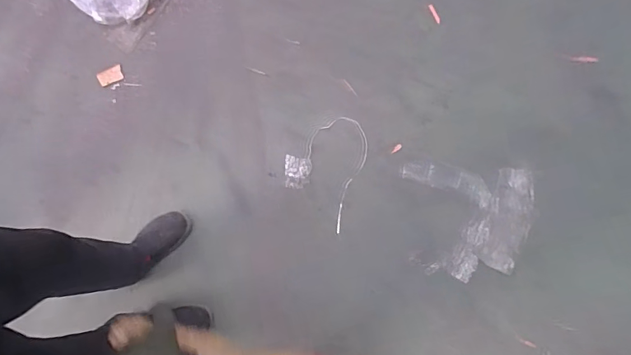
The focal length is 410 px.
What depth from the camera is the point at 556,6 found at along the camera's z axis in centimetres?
133.7

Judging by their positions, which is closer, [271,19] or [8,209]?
[8,209]

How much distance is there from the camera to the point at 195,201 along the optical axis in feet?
3.884

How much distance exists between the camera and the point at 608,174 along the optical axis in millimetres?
1228

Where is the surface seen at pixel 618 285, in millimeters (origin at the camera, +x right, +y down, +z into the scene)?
(869, 311, 1216)

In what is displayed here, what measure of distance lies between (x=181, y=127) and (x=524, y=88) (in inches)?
41.60

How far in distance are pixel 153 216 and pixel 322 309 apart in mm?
548

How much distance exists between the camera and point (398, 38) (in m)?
1.310

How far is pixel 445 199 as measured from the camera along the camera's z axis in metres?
1.211

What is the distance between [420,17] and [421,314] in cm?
92.1

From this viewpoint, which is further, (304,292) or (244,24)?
(244,24)

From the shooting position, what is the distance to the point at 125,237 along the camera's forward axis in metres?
1.127

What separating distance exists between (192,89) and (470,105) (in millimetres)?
856

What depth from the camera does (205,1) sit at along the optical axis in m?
1.292

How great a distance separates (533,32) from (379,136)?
60.7 cm

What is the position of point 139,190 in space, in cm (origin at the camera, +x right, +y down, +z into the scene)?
(-51.7, 3.7, 116.8)

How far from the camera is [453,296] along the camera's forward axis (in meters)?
1.163

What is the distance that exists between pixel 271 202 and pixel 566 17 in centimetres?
110.5

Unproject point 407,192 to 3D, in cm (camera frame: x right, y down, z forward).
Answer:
(27.0, 4.4, 121.7)

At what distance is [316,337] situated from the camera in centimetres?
110.4
